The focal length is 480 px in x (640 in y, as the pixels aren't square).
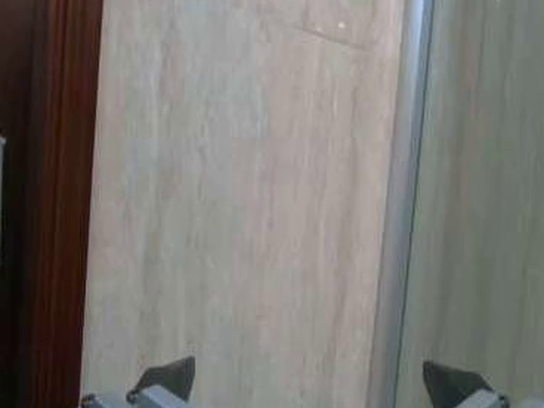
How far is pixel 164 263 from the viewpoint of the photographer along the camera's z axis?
663 millimetres

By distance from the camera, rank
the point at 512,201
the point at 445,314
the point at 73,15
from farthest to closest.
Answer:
the point at 445,314
the point at 512,201
the point at 73,15

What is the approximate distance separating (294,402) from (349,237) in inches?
8.81

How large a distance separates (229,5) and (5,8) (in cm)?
29.1

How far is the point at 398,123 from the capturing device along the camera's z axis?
2.716 ft

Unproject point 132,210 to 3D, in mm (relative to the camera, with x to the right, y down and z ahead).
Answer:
(-181, 6, 638)

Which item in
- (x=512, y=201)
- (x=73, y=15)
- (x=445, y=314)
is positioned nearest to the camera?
(x=73, y=15)

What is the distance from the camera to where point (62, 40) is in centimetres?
57.9

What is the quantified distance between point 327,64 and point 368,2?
11.7 cm

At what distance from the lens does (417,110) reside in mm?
813

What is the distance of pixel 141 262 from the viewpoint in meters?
0.647

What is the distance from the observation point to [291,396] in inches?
30.64

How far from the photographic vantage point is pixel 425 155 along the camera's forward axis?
0.804m

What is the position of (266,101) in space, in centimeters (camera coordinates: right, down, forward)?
(-0.5, -11.6, 72.0)

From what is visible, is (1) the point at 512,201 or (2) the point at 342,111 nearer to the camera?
(1) the point at 512,201

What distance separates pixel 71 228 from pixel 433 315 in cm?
54.1

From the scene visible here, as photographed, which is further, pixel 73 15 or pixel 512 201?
pixel 512 201

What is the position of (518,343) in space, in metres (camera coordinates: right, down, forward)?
(0.336, 0.142, 0.638)

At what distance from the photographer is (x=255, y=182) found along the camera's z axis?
71.8cm

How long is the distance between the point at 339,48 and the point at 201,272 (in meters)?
0.346

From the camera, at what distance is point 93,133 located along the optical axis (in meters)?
0.591

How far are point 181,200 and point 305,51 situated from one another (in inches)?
10.26

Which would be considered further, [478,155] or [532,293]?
[478,155]
